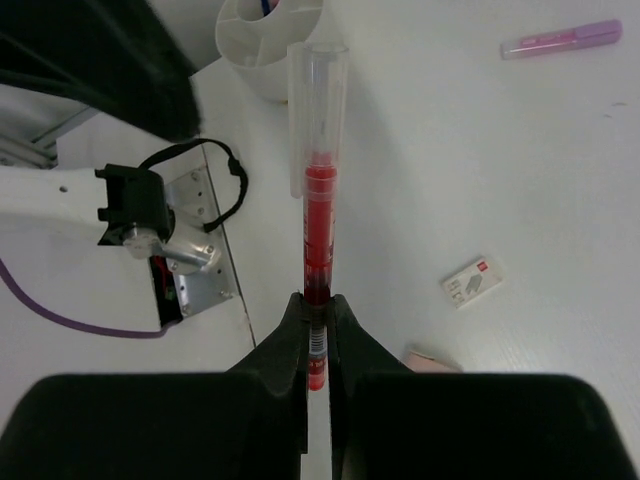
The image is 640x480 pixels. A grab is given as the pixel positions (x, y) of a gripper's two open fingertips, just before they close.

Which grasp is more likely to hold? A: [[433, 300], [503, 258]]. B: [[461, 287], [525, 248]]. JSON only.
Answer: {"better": "A", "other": "finger_hits_object"}

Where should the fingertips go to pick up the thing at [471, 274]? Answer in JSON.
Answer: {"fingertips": [[456, 263], [485, 304]]}

